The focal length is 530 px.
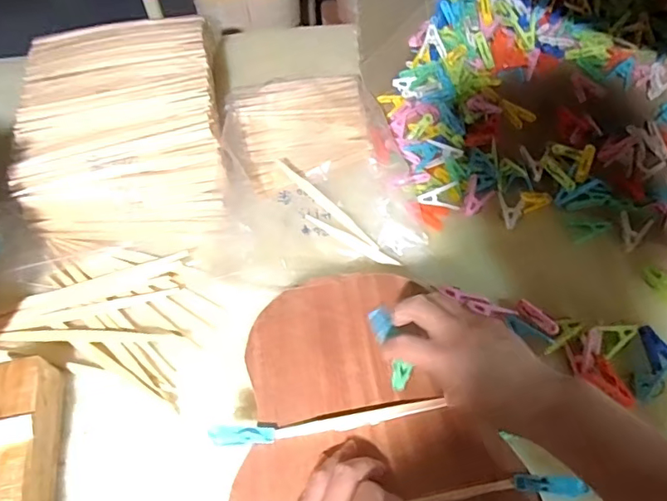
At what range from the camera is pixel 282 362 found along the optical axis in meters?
0.502

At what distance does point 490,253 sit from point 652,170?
26.0 cm

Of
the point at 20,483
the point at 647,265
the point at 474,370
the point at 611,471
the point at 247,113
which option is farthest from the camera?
the point at 247,113

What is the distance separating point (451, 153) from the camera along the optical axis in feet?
2.266

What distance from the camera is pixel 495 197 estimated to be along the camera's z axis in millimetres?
667

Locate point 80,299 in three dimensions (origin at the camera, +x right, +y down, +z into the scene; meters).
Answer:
(-0.289, 0.056, 0.602)

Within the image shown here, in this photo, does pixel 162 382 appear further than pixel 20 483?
Yes

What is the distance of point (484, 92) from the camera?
30.48 inches

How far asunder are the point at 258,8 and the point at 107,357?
0.699 meters

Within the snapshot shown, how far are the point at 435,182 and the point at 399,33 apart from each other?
0.887 feet

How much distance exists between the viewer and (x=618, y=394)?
1.697 ft

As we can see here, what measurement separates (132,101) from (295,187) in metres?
0.249

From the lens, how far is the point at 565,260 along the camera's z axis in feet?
2.029

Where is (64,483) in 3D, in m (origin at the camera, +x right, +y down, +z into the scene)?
(-0.256, 0.222, 0.501)

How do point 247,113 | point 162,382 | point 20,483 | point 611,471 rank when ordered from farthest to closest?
point 247,113
point 162,382
point 20,483
point 611,471

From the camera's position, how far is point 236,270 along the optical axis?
0.620 metres

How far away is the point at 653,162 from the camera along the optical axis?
2.289 ft

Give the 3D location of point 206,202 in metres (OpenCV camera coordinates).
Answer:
(-0.157, -0.059, 0.652)

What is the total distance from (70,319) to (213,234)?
0.184 meters

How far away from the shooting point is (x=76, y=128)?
2.175 feet

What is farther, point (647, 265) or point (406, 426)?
point (647, 265)

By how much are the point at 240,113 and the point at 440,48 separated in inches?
11.99

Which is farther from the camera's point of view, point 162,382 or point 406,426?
point 162,382
